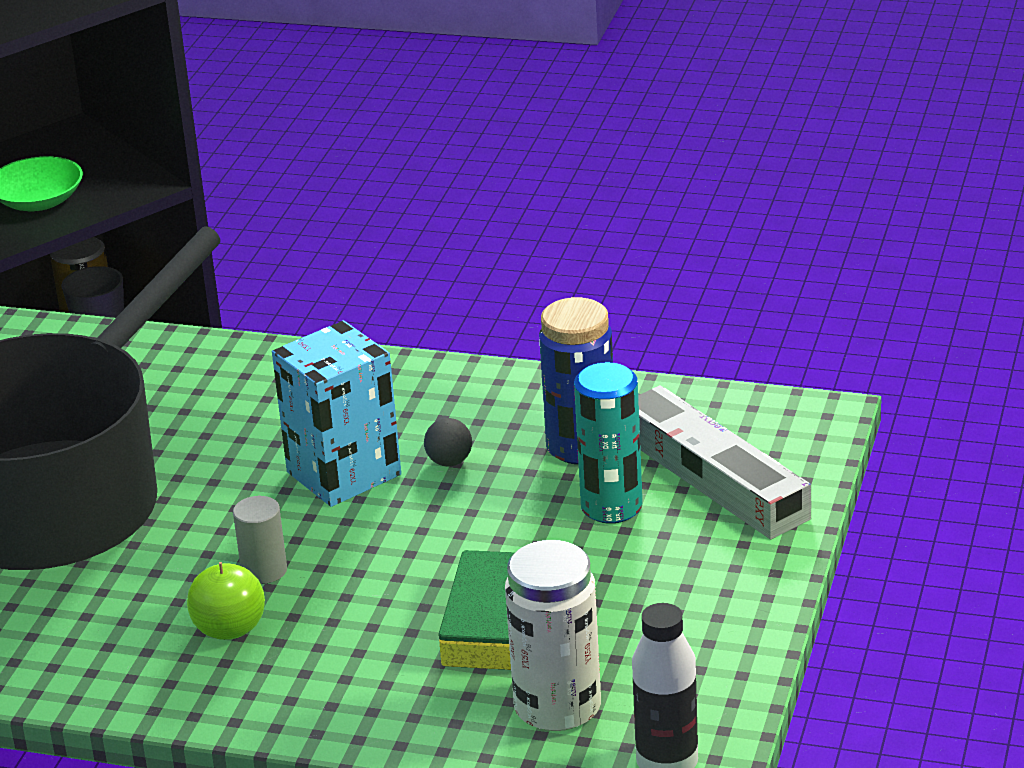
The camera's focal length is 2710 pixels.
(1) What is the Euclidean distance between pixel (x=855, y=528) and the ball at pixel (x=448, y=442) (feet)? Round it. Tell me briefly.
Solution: 5 feet or so.
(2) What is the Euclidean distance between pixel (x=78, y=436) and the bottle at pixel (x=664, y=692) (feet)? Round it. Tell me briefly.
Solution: 2 feet or so.
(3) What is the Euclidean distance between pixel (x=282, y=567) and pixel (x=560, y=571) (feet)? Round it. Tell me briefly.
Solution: 1 foot or so.
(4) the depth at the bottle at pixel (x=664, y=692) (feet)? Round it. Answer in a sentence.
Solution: It's roughly 7 feet from the lens.
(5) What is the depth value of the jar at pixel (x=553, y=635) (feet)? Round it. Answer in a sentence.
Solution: It's 7 feet away.
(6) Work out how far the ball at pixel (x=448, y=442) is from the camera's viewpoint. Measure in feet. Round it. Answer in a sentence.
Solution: It's roughly 8 feet from the lens.
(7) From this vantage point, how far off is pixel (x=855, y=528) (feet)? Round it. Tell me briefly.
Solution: Looks like 12 feet.
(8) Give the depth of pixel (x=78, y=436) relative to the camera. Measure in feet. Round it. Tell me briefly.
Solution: Around 8 feet.
